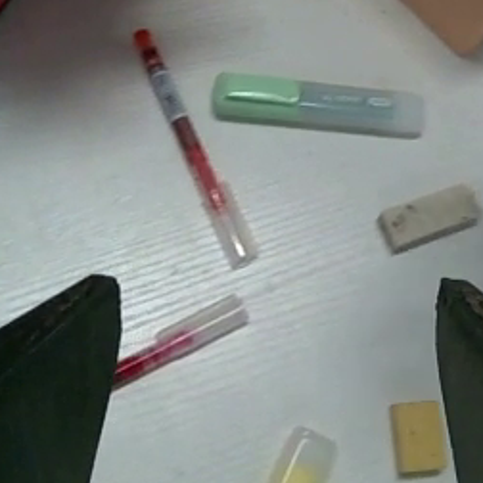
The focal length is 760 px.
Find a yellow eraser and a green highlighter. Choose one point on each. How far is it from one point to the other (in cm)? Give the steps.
Yellow eraser: at (416, 422), depth ≈ 36.2 cm
Green highlighter: at (250, 98), depth ≈ 40.5 cm
Gap in the image plane ≈ 18.2 cm
Depth gap = 40.5 - 36.2 = 4.3 cm
Straight-line distance = sqrt(gap in the image plane^2 + depth gap^2) = sqrt(18.2^2 + 4.3^2) = 18.7 cm
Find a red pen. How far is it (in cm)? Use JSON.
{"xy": [232, 232], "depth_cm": 38.7}
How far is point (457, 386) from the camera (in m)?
0.127
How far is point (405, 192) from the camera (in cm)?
41.7
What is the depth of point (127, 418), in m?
0.348
